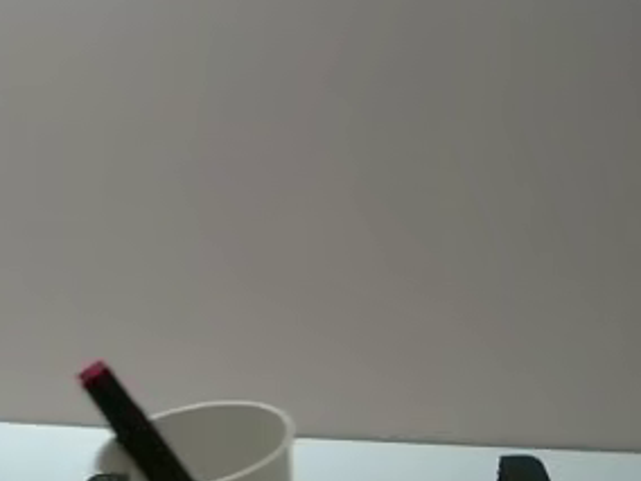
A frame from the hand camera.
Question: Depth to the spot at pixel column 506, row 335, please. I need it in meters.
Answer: 0.57

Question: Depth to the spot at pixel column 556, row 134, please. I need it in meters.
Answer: 0.52

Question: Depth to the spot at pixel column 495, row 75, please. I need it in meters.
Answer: 0.53

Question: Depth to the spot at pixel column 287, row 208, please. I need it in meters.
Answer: 0.60

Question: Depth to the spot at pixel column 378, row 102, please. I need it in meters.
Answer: 0.56

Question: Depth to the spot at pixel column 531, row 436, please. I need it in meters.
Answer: 0.58

